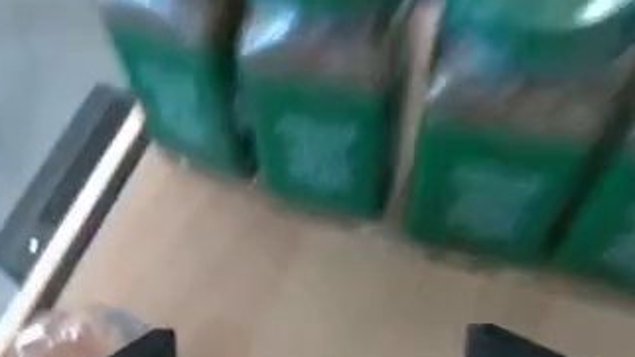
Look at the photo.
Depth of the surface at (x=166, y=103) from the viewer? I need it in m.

0.197 metres.

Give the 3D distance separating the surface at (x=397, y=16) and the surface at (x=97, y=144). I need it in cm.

57.0 centimetres.

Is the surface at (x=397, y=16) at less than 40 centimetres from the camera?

Yes.

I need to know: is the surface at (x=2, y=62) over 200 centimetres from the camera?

No.

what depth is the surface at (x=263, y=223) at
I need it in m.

0.218 metres.

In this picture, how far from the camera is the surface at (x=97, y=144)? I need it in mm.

663 millimetres.

